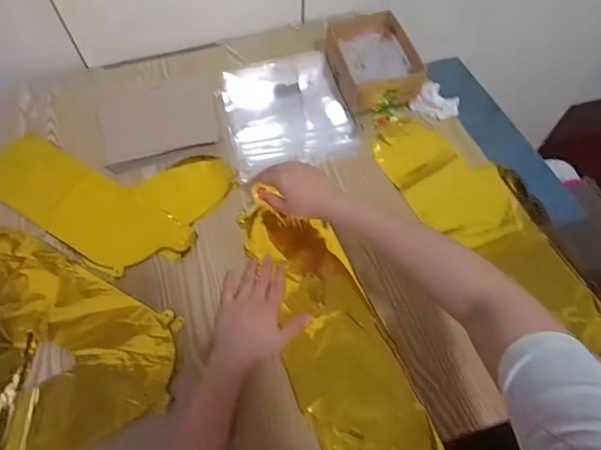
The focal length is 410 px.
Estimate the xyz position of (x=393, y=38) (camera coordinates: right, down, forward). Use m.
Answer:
(0.168, -0.343, 0.766)

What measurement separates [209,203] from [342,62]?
346mm

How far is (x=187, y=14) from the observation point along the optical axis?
0.809 m

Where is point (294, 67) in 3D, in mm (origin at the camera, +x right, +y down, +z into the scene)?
(-14, -313, 809)

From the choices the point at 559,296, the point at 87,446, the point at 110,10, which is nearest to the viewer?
the point at 87,446

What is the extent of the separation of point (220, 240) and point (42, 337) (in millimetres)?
269

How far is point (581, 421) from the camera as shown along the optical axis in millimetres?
289

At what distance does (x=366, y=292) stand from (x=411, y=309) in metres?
0.062

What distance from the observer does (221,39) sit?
86.5 centimetres

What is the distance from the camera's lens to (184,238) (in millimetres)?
605

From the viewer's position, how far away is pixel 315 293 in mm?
567

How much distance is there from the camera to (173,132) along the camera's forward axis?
0.711m

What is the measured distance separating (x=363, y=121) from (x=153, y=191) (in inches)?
14.89

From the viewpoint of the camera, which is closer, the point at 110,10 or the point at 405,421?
the point at 405,421

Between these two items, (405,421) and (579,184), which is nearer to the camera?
(405,421)

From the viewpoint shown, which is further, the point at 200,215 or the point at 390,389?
the point at 200,215

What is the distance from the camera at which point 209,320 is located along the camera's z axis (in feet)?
1.770

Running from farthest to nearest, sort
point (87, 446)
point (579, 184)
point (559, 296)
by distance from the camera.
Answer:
1. point (579, 184)
2. point (559, 296)
3. point (87, 446)

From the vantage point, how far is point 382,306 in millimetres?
557

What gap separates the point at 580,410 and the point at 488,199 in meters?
0.396

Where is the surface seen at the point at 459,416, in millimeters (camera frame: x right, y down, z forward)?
(184, 224, 488)

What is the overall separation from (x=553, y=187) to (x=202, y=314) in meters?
0.617

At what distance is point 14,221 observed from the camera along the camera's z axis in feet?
2.025
